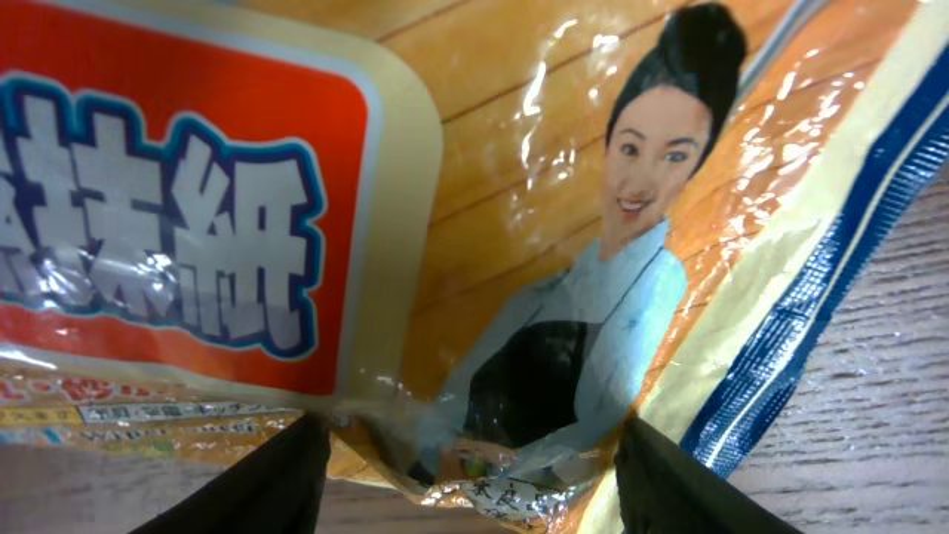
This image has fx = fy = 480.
Getting the fingertips onto the packet at (493, 230) requires moving 0.1in to the right, 1.8in up and 0.2in back.
